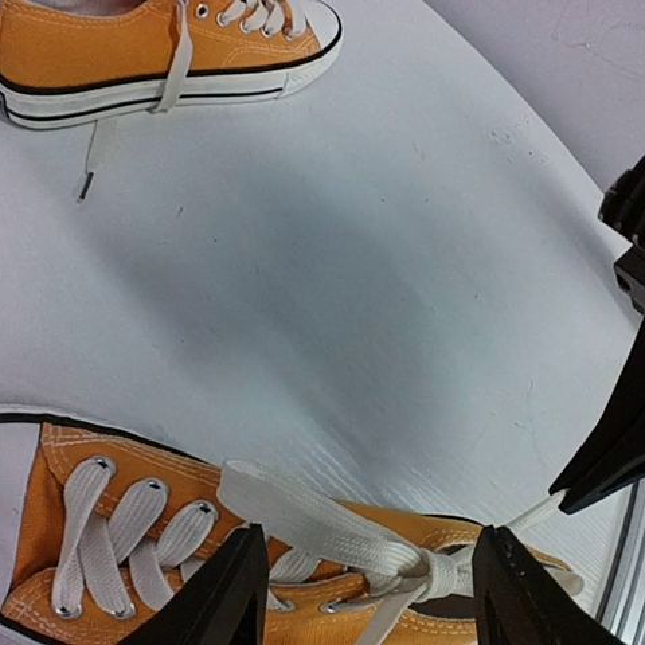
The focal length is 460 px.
<question>Going 200 millimeters along the direction the fingers point: short of the sole at (x=53, y=108) still? (yes/no)</question>
<answer>no</answer>
<question>Say how the jaws should travel, in their own frame, to arrive at the shoe at (x=88, y=520). Report lengths in millimeters. Just the number. Use signs: + is right and down and forward.</question>
<answer>-83, 10, 6</answer>
<question>Move the jaws to point at the sole at (x=53, y=108): how far each way (millimeters)? Just the number. Count right and down as positive.</question>
<answer>-161, -106</answer>
